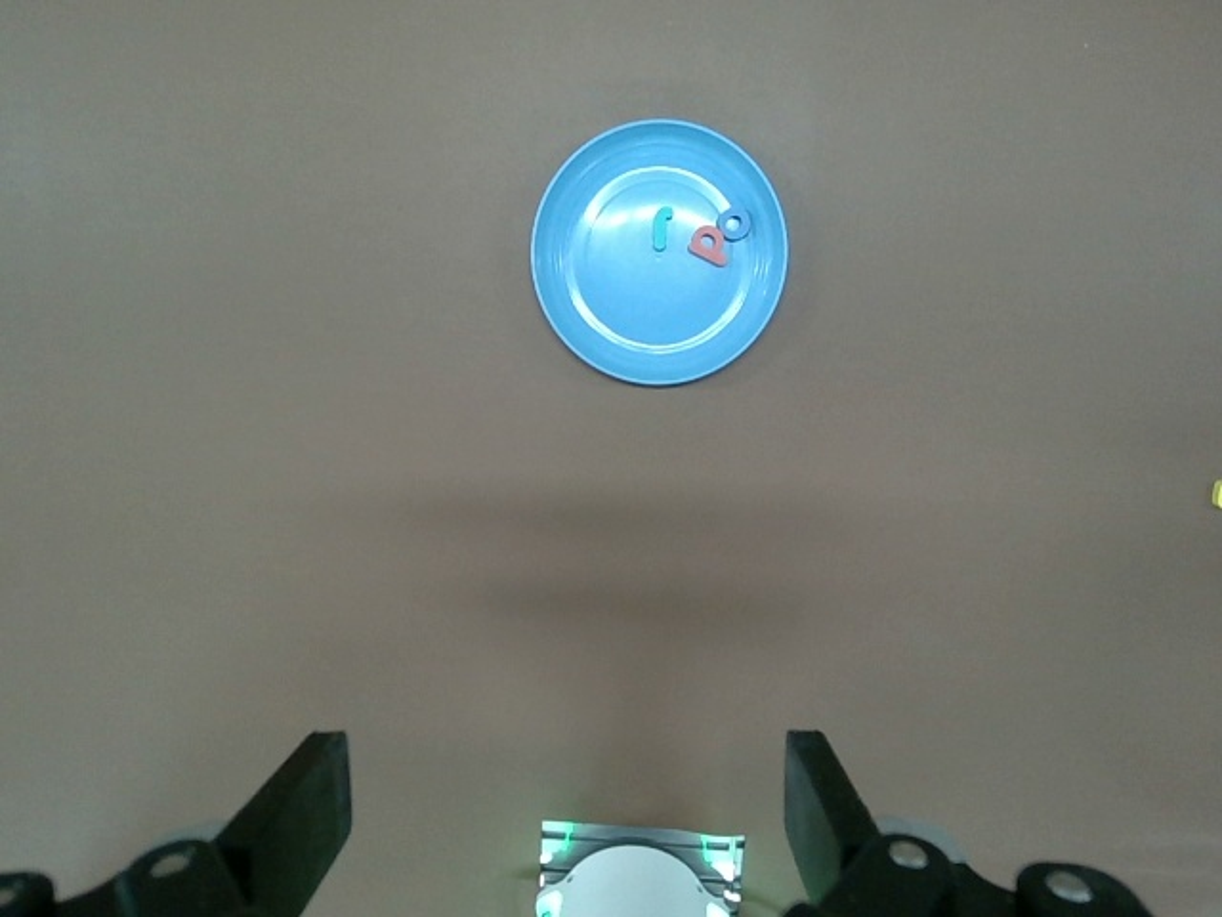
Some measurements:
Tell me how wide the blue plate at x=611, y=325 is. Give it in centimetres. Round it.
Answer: 20
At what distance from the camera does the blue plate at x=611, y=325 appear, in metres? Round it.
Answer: 0.60
